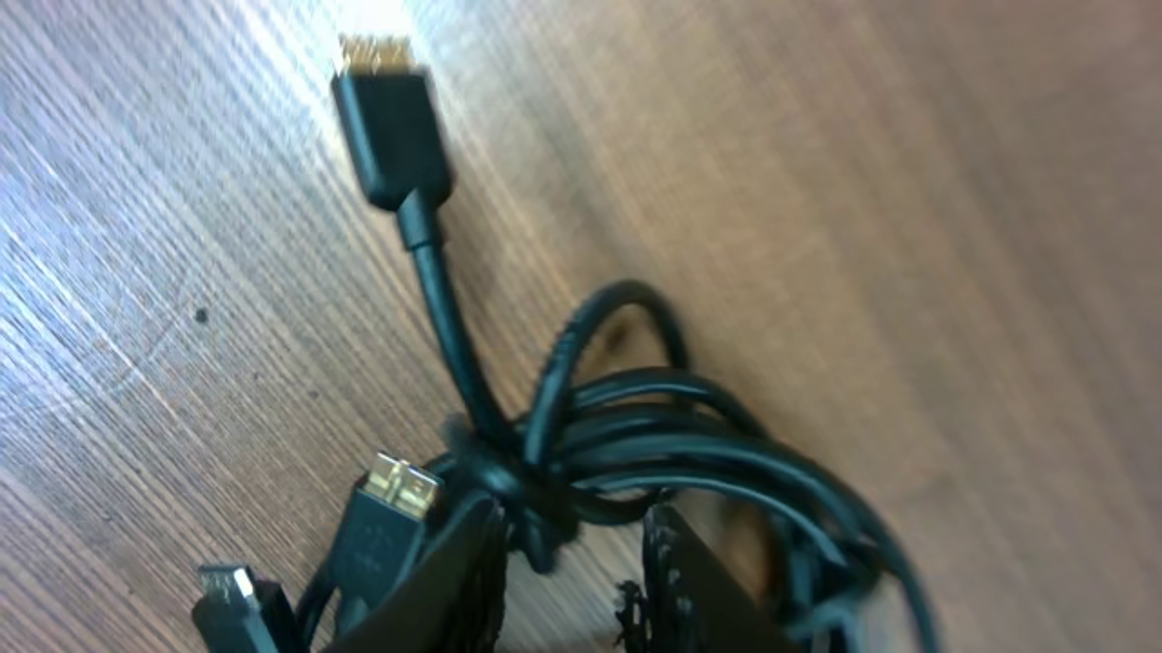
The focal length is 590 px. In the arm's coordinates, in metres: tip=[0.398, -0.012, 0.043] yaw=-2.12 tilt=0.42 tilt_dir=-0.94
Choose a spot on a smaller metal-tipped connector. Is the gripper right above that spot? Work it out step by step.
Smaller metal-tipped connector: at (402, 483)
Where the gripper would land: (551, 471)
Error right in the picture ≈ -0.032 m
Error up in the picture ≈ -0.003 m
Picture right, in the arm's axes = (cos(yaw), sin(yaw)) = (cos(-2.12), sin(-2.12)) = (-0.522, -0.853)
Picture up, in the arm's axes = (-sin(yaw), cos(yaw)) = (0.853, -0.522)
Move = error right × picture right + error up × picture up = -0.032 × (-0.522, -0.853) + (-0.003) × (0.853, -0.522) = (0.014, 0.029) m
New position = tip + move = (0.398, -0.012) + (0.014, 0.029) = (0.412, 0.017) m
Distance to move = √(0.014² + 0.029²) = 0.032 m
Lined up (within 0.02 m)? 0.032 ≥ 0.02, so no
